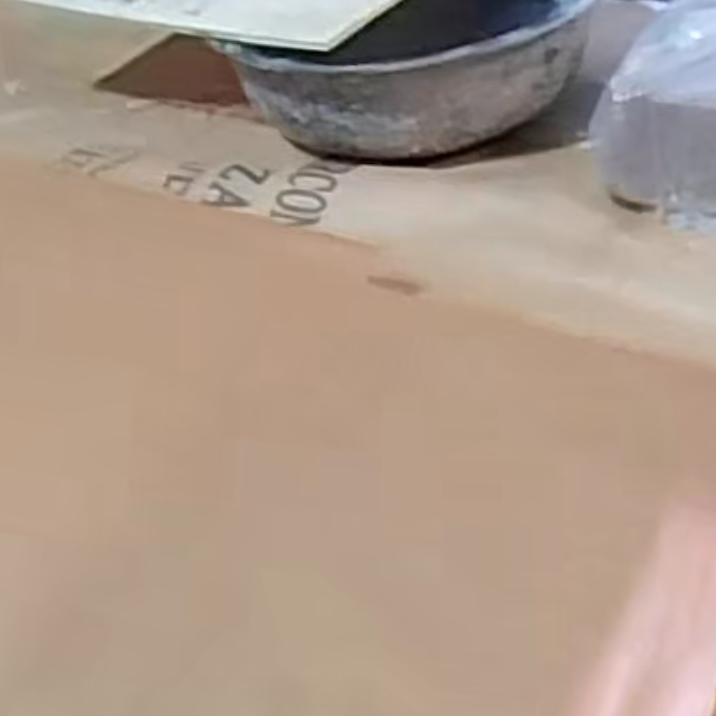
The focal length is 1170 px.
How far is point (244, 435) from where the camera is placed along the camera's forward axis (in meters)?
0.43

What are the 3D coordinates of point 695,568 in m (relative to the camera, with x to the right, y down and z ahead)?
(0.054, 0.033, 0.184)

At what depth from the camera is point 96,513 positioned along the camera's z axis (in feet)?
1.34

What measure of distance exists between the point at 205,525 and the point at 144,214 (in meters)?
0.16

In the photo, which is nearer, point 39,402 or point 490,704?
point 490,704

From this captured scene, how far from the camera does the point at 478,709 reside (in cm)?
34.5

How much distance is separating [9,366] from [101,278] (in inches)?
1.91

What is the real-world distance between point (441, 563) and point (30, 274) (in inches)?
8.46

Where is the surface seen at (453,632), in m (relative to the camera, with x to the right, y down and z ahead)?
(0.030, 0.084, 0.368)

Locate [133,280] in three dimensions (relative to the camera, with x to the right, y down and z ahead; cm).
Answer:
(-8.9, -3.2, 47.7)

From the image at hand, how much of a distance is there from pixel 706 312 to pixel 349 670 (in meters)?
0.21

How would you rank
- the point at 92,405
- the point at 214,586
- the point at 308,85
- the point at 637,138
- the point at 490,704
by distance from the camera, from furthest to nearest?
the point at 308,85 → the point at 637,138 → the point at 92,405 → the point at 214,586 → the point at 490,704

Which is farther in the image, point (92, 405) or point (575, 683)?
point (92, 405)

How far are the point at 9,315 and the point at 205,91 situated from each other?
262 millimetres

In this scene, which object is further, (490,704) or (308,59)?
(308,59)

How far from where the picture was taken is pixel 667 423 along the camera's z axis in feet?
1.36

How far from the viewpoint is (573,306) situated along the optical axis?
47.7 cm

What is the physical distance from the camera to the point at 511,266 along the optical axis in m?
0.50

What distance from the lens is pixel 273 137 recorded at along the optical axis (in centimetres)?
63.1

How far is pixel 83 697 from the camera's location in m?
0.36

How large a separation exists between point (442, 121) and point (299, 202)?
8.2 centimetres

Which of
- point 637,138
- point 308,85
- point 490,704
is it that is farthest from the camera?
point 308,85

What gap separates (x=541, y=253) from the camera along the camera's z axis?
19.90 inches
